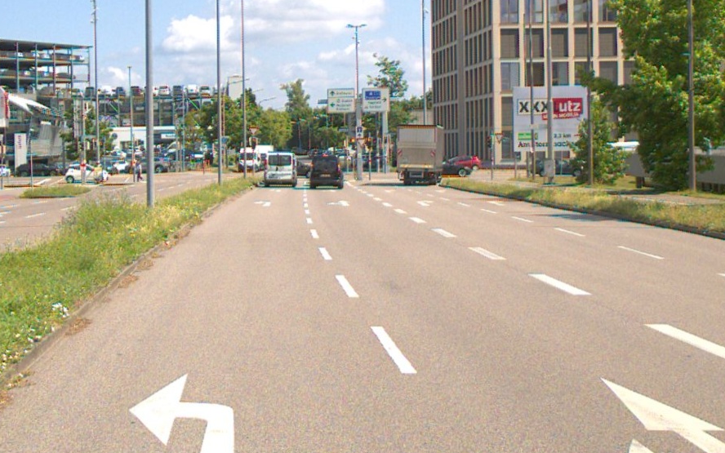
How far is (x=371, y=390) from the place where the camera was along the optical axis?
9365 millimetres

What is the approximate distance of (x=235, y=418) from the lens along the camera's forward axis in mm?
8274

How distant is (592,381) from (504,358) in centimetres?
134

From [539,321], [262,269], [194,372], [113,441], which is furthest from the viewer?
[262,269]

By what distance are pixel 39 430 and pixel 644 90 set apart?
44.4 meters

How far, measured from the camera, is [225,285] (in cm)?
1749

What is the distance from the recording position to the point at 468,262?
71.8 ft

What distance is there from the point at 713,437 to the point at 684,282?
11089 millimetres

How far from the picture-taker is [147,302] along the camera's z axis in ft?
49.6

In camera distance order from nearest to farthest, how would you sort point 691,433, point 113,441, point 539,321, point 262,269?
point 113,441 < point 691,433 < point 539,321 < point 262,269

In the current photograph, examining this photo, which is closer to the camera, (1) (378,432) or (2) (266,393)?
(1) (378,432)

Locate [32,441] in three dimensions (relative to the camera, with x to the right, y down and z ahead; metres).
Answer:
(-1.87, 1.16, 7.41)

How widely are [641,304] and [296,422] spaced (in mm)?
8479

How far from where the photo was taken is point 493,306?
15.2 m

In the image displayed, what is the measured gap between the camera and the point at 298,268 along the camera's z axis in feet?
66.7

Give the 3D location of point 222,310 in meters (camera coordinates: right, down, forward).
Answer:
(-1.52, 0.87, 14.33)

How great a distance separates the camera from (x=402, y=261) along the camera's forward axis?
22.0 meters

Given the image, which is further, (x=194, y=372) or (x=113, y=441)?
(x=194, y=372)

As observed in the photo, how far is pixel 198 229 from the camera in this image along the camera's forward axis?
31.3m

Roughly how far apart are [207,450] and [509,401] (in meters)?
2.51

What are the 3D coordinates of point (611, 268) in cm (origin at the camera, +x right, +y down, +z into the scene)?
(391, 61, 2104)

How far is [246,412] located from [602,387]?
2.86 m

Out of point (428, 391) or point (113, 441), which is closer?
point (113, 441)
